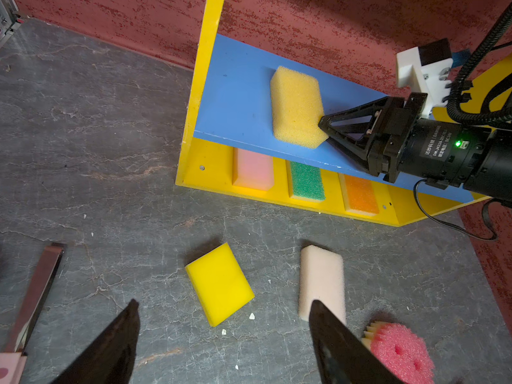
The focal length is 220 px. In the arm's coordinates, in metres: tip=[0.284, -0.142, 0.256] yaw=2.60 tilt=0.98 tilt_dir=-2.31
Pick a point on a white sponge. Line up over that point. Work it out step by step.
White sponge: at (321, 268)
Going straight down, the gripper lands at: (171, 313)
Offset right in the image ≈ 0.242 m
Offset up in the image ≈ 0.061 m
Image right, in the arm's axes = (cos(yaw), sin(yaw)) = (cos(2.60), sin(2.60)) = (-0.857, 0.516)
Image up, in the arm's axes = (-sin(yaw), cos(yaw)) = (-0.516, -0.857)
Move = offset right · image right + offset up · image up = 0.242 · (-0.857, 0.516) + 0.061 · (-0.516, -0.857) = (-0.239, 0.073) m
Goal = tip + move = (0.284, -0.142) + (-0.239, 0.073) = (0.045, -0.069) m
Distance to move = √((-0.239)² + 0.073²) = 0.250 m
Already lined up (within 0.02 m)? 0.250 ≥ 0.02, so no
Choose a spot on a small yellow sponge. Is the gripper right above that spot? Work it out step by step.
Small yellow sponge: at (298, 114)
Going straight down, the gripper lands at: (171, 313)
Offset right in the image ≈ 0.127 m
Offset up in the image ≈ 0.219 m
Image right, in the arm's axes = (cos(yaw), sin(yaw)) = (cos(2.60), sin(2.60)) = (-0.857, 0.516)
Image up, in the arm's axes = (-sin(yaw), cos(yaw)) = (-0.516, -0.857)
Move = offset right · image right + offset up · image up = 0.127 · (-0.857, 0.516) + 0.219 · (-0.516, -0.857) = (-0.222, -0.122) m
Goal = tip + move = (0.284, -0.142) + (-0.222, -0.122) = (0.062, -0.264) m
Distance to move = √((-0.222)² + (-0.122)²) = 0.253 m
Lined up (within 0.02 m)? 0.253 ≥ 0.02, so no
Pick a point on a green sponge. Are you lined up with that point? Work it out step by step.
Green sponge: at (307, 189)
Going straight down, the gripper lands at: (171, 313)
Offset right in the image ≈ 0.236 m
Offset up in the image ≈ 0.198 m
Image right, in the arm's axes = (cos(yaw), sin(yaw)) = (cos(2.60), sin(2.60)) = (-0.857, 0.516)
Image up, in the arm's axes = (-sin(yaw), cos(yaw)) = (-0.516, -0.857)
Move = offset right · image right + offset up · image up = 0.236 · (-0.857, 0.516) + 0.198 · (-0.516, -0.857) = (-0.304, -0.048) m
Goal = tip + move = (0.284, -0.142) + (-0.304, -0.048) = (-0.020, -0.190) m
Distance to move = √((-0.304)² + (-0.048)²) = 0.308 m
Lined up (within 0.02 m)? 0.308 ≥ 0.02, so no
